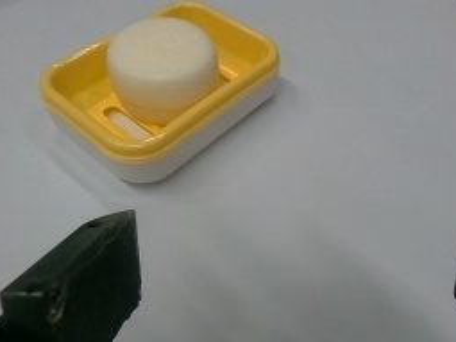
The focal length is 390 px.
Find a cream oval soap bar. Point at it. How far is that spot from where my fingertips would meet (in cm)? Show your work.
Where the fingertips would meet: pixel (289, 237), depth ≈ 11.2 cm
Cream oval soap bar: pixel (163, 68), depth ≈ 21.2 cm
Ahead = object depth - fingertip depth = 21.2 - 11.2 = 10.0 cm
Right of the fingertips ≈ -6.1 cm
Down from the fingertips ≈ -8.6 cm
Distance = √(ahead² + right² + down²) = √(10.0² + (-6.1)² + (-8.6)²) = 14.5 cm
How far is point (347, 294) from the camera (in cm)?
19.7
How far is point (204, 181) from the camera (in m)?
0.230
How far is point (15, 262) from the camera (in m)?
0.195
